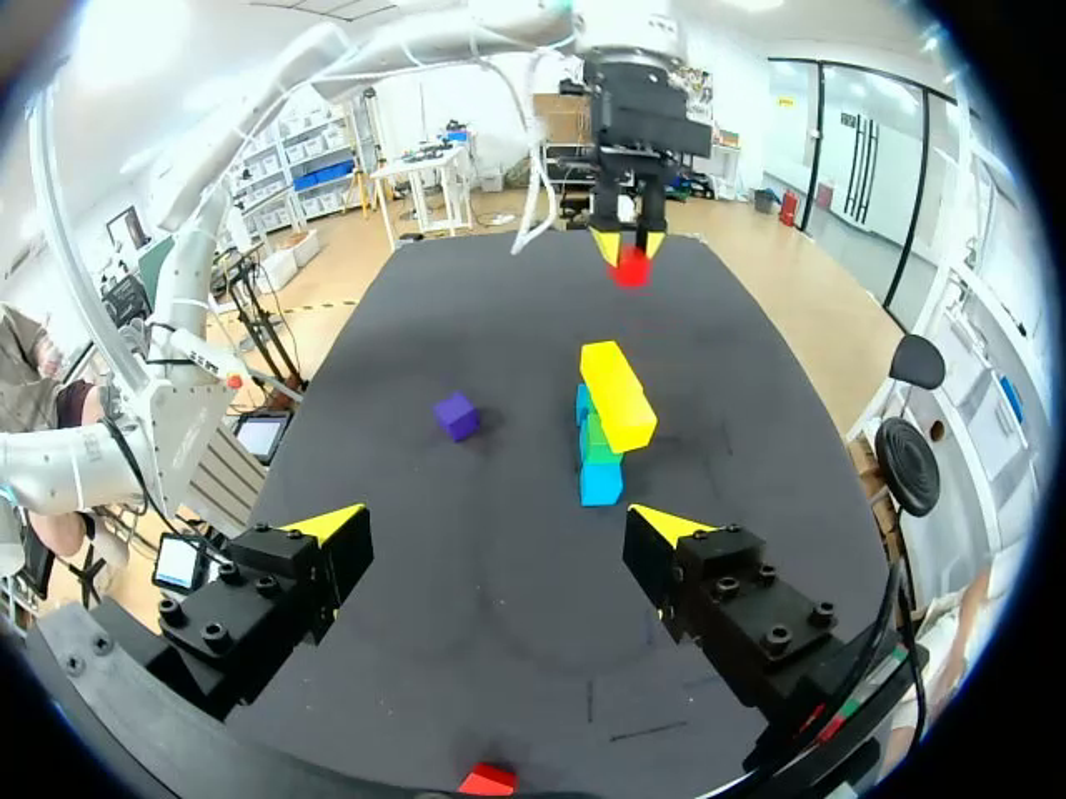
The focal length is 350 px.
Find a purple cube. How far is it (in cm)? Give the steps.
Pixel: (457, 415)
Edge pixels: (445, 402), (472, 433)
Apparent size = √((472 - 445)² + (433 - 402)²) = 41 px
Actual size ≈ 4.1 cm
Distance from the camera = focal length × actual size / apparent size = 350 × 4.1 / 41 = 35.0 cm
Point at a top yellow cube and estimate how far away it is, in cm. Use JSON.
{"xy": [620, 400], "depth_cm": 24.9}
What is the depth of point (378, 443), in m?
0.348
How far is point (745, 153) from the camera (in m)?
3.060
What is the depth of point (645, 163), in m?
0.240
